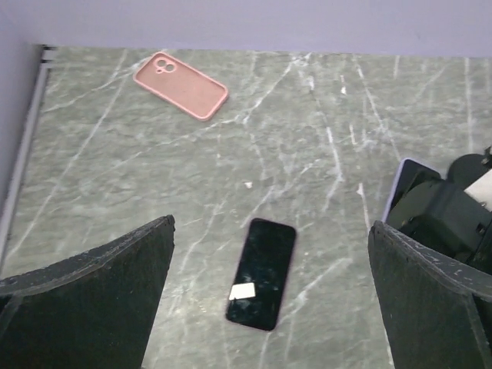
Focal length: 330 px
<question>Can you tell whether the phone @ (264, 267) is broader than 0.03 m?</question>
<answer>yes</answer>
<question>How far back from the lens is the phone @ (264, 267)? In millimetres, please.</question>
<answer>463 mm</answer>
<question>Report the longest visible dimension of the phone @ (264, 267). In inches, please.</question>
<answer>5.7 in</answer>
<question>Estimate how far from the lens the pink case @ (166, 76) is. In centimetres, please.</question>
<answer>56.9 cm</answer>
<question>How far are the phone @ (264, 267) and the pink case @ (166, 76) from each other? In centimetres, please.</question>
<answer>36.5 cm</answer>
